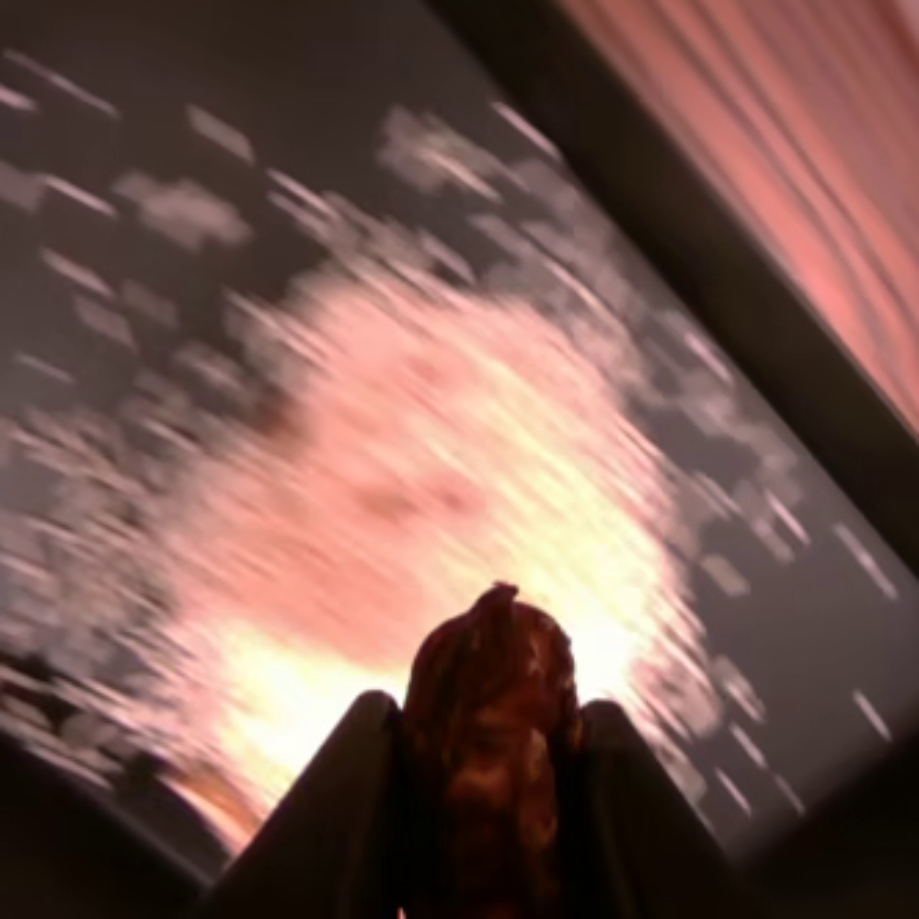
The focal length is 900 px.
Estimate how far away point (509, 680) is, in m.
0.082
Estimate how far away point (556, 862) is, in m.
0.076
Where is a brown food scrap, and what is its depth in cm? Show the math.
Pixel: (495, 727)
Opposite edges: (409, 750), (575, 750)
Apparent span = 575 - 409 = 166 px
Actual span ≈ 1.5 cm
Distance = focal length · actual span / apparent span = 900 · 1.5 / 166 = 8.1 cm
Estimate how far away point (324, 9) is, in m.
0.158
